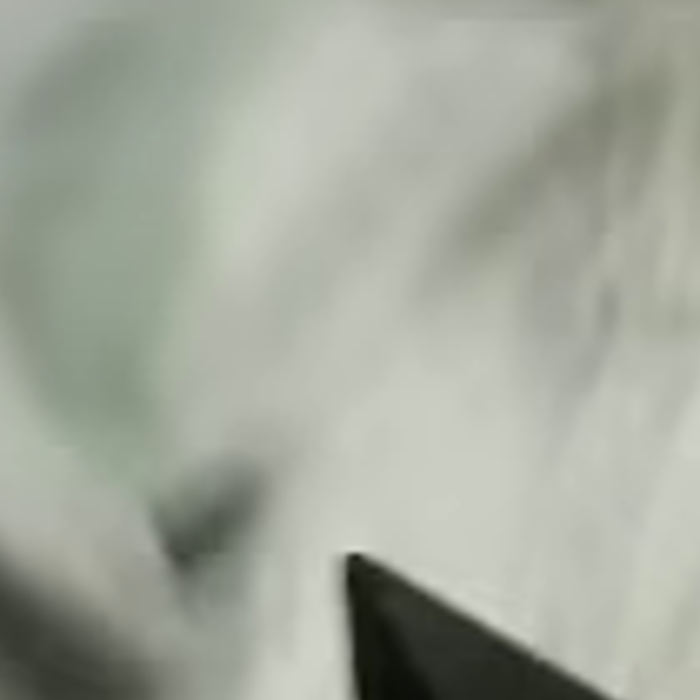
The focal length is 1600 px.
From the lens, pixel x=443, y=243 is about 34.4 centimetres away.
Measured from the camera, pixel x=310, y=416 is 32.1 centimetres away.
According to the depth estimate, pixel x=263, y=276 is 30.5 centimetres from the camera.
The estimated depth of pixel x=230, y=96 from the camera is 29.2 centimetres.
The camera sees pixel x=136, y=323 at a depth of 28.4 centimetres.
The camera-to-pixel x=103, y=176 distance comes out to 27.3 centimetres.
